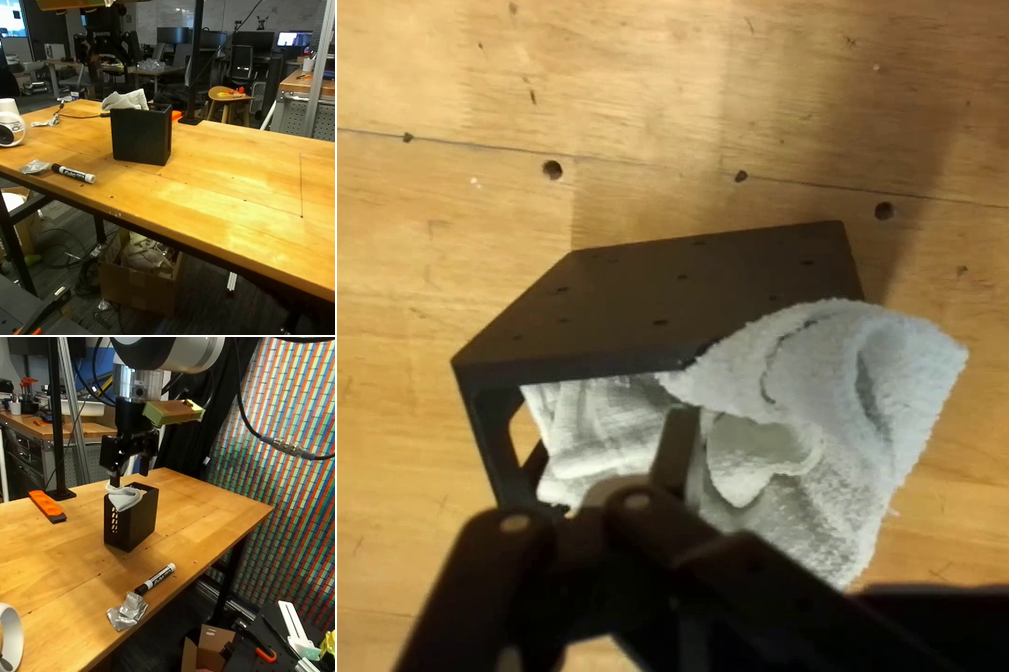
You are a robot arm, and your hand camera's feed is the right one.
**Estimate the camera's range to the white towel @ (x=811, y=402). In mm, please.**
192mm

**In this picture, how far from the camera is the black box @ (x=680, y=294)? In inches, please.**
10.2in

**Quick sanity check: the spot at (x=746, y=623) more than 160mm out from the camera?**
no

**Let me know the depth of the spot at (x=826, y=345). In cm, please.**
19.1cm

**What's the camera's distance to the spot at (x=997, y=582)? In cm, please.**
38.8cm

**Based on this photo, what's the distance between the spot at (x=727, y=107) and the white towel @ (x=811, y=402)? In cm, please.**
17.3cm

